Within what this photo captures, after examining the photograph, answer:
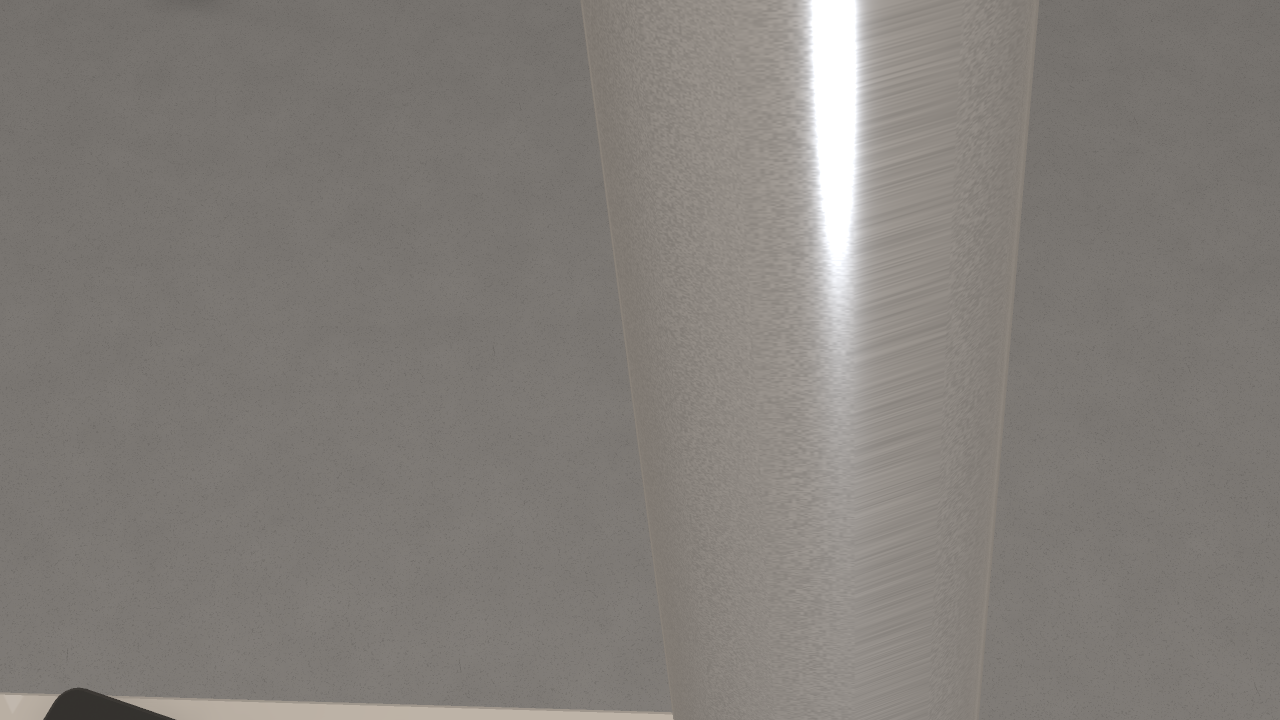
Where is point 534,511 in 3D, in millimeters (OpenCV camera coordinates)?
(-109, 156, 1666)

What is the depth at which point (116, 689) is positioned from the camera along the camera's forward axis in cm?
154.7

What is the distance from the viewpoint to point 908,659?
33.9 cm

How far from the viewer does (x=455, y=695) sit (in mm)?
1543

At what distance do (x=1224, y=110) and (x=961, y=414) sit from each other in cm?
186.7

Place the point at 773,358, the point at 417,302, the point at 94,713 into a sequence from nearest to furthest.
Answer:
1. the point at 773,358
2. the point at 94,713
3. the point at 417,302

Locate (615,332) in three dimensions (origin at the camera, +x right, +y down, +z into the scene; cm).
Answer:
(-2.7, -3.1, 180.5)

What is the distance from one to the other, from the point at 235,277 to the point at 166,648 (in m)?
0.468

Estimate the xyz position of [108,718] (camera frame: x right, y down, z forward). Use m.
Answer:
(-0.240, 0.162, 0.732)

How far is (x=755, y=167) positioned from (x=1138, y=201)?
5.819ft

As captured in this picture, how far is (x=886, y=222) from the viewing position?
25.9cm

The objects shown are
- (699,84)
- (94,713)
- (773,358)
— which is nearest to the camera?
(699,84)

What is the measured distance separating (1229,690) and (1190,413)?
0.324 meters

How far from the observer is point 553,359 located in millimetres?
1782

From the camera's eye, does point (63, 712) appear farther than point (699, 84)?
Yes

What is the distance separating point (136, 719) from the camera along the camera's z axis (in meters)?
0.732

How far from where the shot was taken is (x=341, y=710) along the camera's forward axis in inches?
29.27

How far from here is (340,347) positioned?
179.2 cm

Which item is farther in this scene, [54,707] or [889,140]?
[54,707]

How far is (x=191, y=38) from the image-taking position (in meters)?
2.092

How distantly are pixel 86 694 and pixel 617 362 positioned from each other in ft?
3.530

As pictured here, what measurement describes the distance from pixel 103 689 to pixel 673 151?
56.36 inches

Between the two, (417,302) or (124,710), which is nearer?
(124,710)
